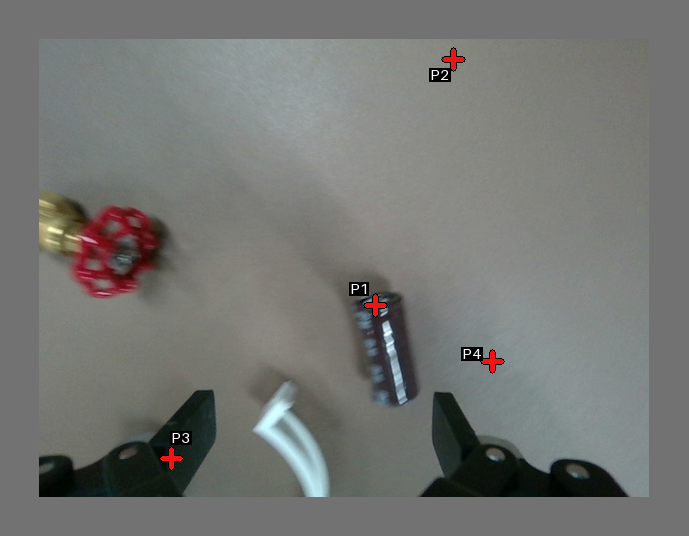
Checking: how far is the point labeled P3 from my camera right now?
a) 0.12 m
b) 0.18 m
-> a)
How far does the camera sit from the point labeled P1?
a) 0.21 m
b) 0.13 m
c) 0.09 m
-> a)
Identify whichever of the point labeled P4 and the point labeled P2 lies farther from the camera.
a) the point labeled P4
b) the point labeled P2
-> a)
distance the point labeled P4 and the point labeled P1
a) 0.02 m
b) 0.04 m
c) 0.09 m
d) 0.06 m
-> c)
